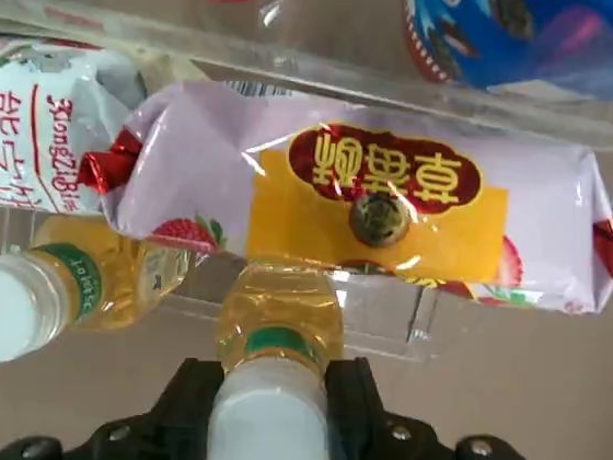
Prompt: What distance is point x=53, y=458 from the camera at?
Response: I'd say 3.4in.

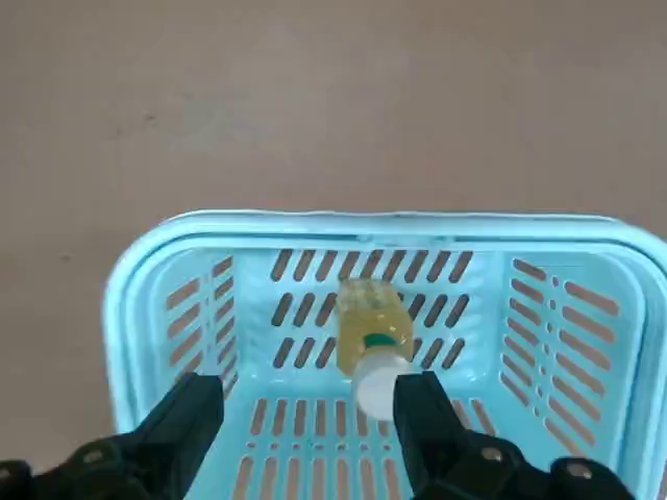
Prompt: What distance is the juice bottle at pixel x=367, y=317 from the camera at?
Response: I'd say 12.0in.

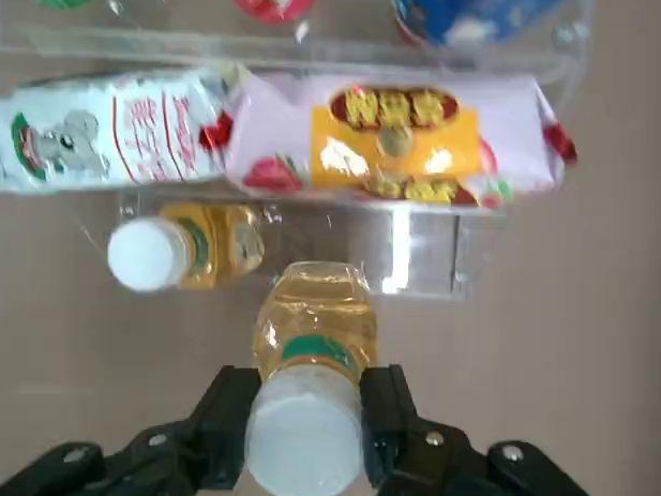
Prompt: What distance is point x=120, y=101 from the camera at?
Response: I'd say 8.4in.

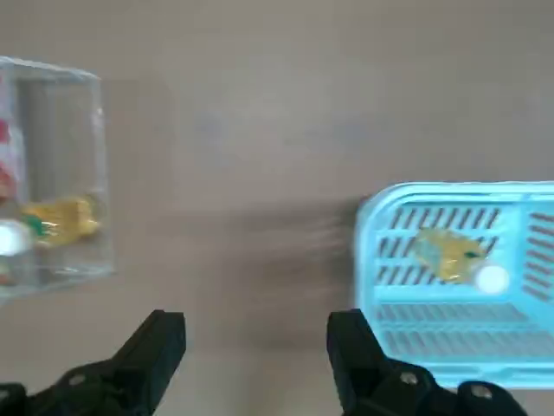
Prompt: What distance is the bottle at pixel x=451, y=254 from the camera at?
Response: I'd say 17.2in.

